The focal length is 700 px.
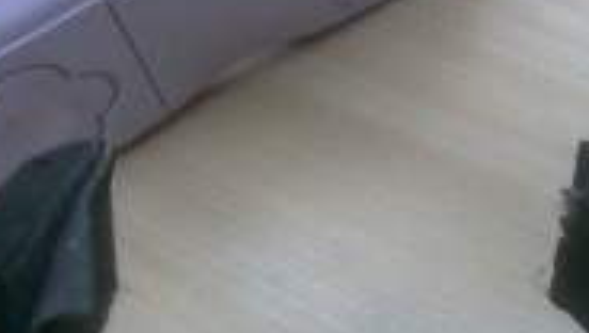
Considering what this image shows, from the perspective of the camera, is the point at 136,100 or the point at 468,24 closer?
the point at 136,100

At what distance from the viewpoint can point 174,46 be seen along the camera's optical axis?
14.9 cm

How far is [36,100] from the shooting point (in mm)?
137

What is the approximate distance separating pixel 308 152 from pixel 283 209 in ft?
0.056

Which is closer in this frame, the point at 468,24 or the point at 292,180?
the point at 292,180

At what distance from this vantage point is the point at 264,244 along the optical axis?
155 mm

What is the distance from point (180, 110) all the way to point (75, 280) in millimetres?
101

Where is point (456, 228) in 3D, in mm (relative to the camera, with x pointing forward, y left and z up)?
(153, -35, -13)

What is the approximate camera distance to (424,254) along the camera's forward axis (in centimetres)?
15.1

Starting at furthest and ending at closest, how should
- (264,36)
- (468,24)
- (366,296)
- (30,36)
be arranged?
(468,24) → (264,36) → (366,296) → (30,36)

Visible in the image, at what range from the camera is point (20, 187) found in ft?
0.268

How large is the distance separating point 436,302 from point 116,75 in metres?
0.081

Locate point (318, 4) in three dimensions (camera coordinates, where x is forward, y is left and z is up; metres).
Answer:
(0.171, -0.006, 0.040)

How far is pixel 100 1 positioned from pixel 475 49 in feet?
0.327

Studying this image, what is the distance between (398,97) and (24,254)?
0.122 meters

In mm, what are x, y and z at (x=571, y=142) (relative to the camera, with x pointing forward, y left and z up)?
(164, -64, 6)

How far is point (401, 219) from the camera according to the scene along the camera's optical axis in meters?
0.156

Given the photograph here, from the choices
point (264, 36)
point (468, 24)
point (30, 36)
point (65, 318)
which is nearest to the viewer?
point (65, 318)

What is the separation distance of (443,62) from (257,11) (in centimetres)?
5.3

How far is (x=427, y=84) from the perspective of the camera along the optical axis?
17.7 centimetres

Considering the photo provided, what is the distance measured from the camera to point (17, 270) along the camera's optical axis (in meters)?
0.066

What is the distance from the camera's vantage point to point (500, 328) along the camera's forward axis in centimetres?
14.0

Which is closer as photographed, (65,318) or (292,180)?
(65,318)
